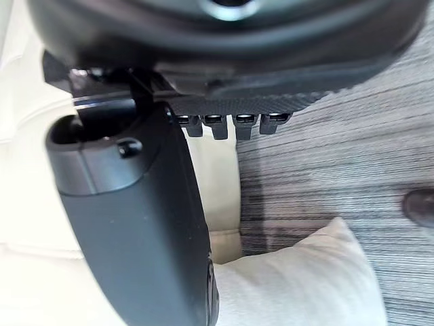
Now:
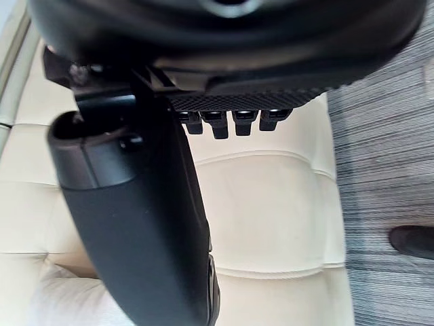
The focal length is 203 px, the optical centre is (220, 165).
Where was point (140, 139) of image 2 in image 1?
on the gripper
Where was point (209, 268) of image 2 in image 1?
on the gripper
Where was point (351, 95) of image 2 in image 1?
hidden
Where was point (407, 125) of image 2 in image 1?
hidden
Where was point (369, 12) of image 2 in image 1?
on the gripper
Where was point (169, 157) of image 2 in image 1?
on the gripper
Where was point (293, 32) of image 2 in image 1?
on the gripper
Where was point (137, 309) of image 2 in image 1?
on the gripper
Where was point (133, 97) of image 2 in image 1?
on the gripper
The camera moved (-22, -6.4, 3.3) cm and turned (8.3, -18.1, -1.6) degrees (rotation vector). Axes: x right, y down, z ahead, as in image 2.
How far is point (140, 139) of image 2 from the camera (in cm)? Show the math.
Match in image 1: it moves with the camera, so can't triangulate
Depth by eye ≈ 5.2 cm
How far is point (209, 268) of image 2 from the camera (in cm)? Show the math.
Match in image 1: it moves with the camera, so can't triangulate
Depth by eye ≈ 8.6 cm
